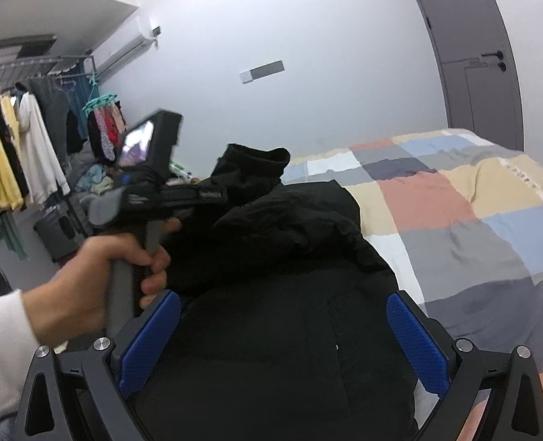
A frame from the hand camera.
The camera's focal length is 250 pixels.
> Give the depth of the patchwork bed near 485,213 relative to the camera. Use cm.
33.7
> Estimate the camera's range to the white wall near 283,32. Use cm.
149.4
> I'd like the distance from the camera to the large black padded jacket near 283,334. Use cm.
23.6
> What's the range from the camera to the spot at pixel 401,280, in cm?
29.8
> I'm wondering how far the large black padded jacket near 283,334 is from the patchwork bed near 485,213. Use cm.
42.1
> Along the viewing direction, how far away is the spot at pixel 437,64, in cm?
136.2
